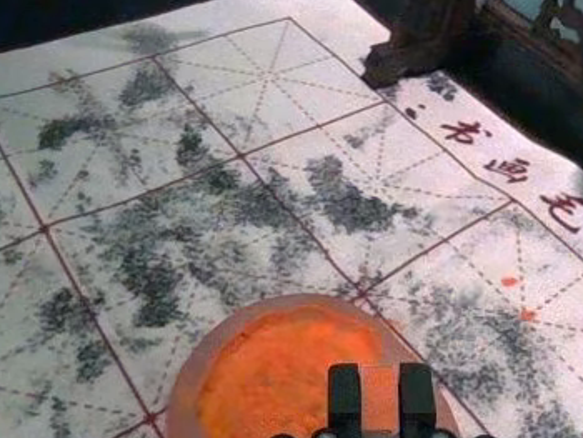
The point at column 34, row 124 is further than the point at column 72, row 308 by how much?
Around 68 mm, I think.

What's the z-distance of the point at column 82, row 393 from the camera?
Roughly 249 mm.

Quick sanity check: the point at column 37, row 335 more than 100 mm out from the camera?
Yep

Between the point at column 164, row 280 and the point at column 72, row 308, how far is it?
Roughly 37 mm in a straight line.

